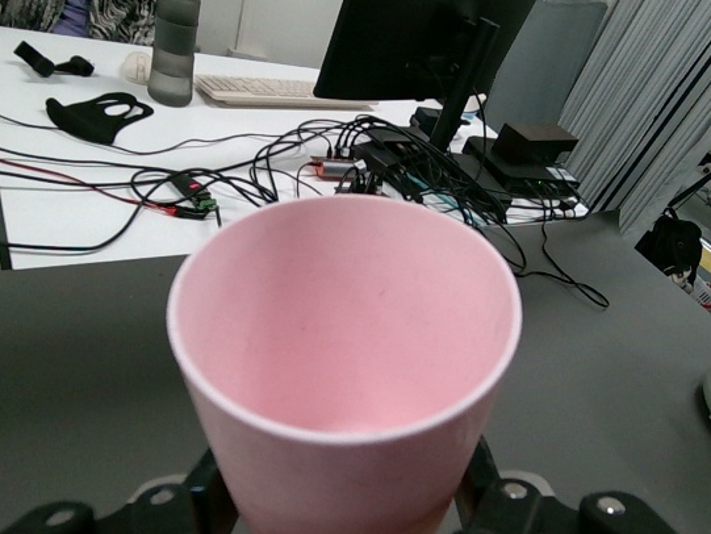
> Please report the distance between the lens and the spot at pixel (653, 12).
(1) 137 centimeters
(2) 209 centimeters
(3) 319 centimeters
2
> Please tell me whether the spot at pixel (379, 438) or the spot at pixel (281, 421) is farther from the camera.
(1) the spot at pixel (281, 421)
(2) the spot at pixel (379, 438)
1
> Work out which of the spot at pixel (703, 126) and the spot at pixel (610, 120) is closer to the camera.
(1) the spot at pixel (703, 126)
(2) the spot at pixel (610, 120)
1
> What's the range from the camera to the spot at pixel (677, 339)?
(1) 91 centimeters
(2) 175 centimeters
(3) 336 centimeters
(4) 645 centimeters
1
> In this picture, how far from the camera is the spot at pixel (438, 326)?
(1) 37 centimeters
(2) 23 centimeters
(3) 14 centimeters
3
